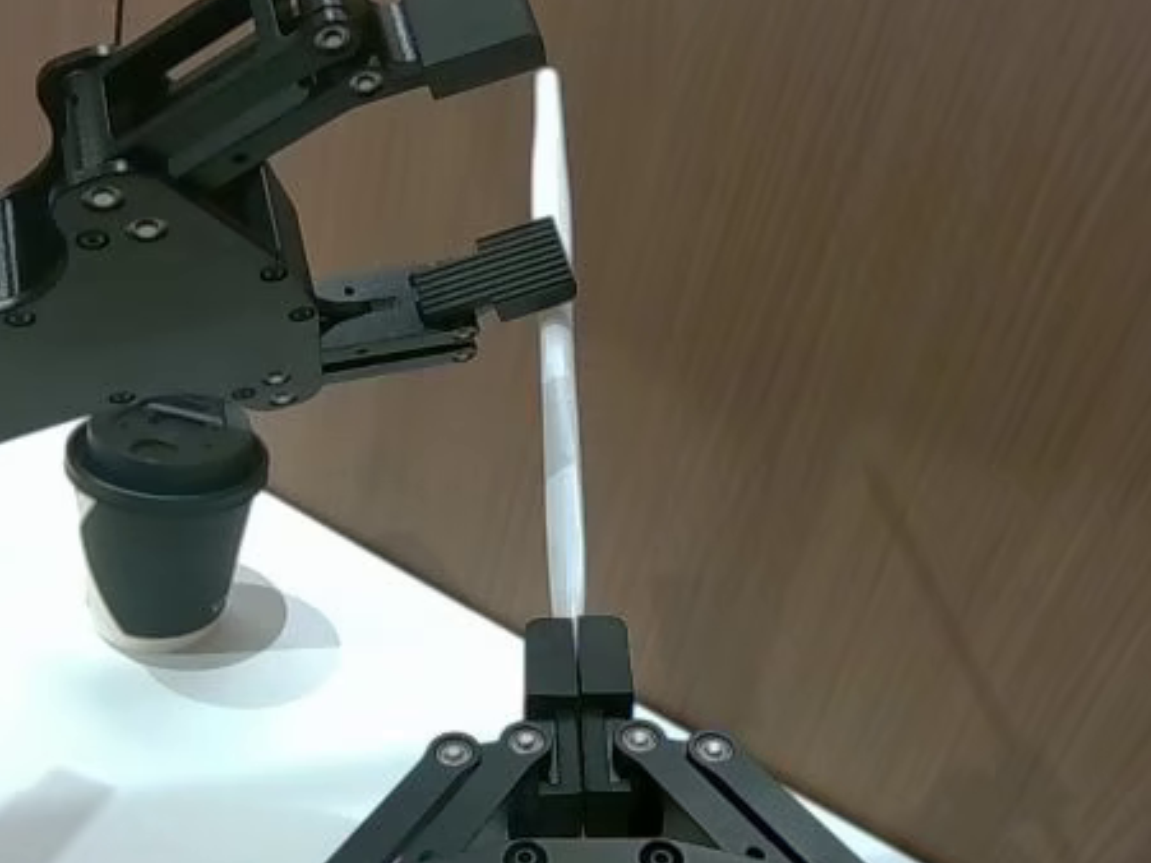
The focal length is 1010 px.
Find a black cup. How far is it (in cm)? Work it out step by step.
Position in the image: (169, 540)
Edge pixels: (82, 539), (252, 502)
Size in pixels = sqrt((252 - 82)^2 + (539 - 502)^2) = 174 px
Physical size ≈ 7.5 cm
Distance from the camera = focal length * physical size / size in pixels = 1010 * 7.5 / 174 = 43.5 cm
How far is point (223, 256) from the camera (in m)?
0.17
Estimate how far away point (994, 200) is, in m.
0.38
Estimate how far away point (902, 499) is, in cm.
42.5
